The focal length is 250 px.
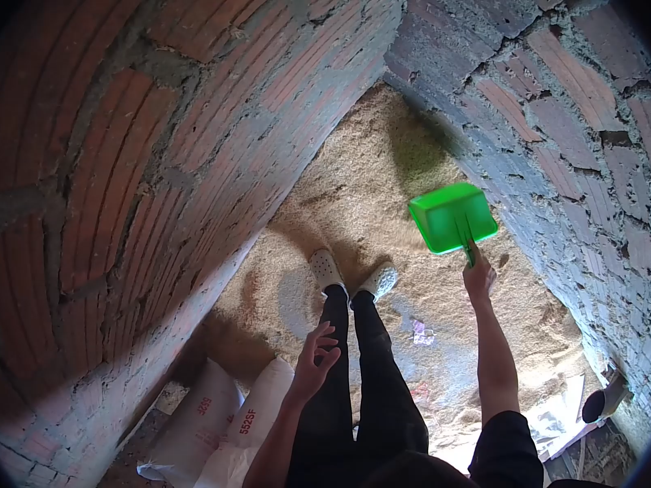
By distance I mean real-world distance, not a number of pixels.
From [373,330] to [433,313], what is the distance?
54.0cm

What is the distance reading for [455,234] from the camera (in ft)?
2.08

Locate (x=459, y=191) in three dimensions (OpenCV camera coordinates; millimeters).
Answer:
(387, -152, 635)

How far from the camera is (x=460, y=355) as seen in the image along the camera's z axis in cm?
126.9

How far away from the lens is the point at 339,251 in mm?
1149

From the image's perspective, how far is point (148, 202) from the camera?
17.5cm

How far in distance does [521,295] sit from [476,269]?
0.96 m

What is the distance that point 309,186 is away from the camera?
0.86 m

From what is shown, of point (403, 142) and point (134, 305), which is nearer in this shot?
point (134, 305)

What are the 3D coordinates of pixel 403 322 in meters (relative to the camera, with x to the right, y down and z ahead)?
(0.413, 0.411, 1.230)

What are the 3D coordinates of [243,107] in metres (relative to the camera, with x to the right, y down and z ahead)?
(-0.078, -0.132, 0.206)

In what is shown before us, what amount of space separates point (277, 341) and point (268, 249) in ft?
1.84

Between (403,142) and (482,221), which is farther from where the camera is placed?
(403,142)

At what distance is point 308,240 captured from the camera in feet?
3.62

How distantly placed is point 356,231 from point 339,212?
145 mm

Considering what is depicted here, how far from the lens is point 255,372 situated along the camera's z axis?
139.2cm

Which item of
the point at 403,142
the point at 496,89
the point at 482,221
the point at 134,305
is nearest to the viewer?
the point at 134,305

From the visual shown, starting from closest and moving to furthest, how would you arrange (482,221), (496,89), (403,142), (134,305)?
(134,305), (496,89), (482,221), (403,142)

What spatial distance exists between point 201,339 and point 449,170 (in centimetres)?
166.0

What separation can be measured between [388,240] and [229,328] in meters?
1.03

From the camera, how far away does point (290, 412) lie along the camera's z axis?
15.51 inches

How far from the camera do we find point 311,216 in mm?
980
